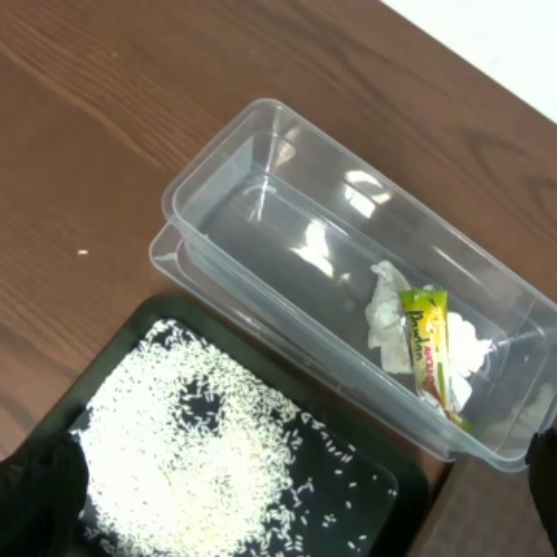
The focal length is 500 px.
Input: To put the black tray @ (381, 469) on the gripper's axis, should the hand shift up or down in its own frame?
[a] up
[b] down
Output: b
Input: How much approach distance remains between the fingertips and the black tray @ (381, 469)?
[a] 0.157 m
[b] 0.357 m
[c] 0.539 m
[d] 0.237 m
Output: d
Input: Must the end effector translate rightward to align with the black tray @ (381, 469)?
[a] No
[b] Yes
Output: b
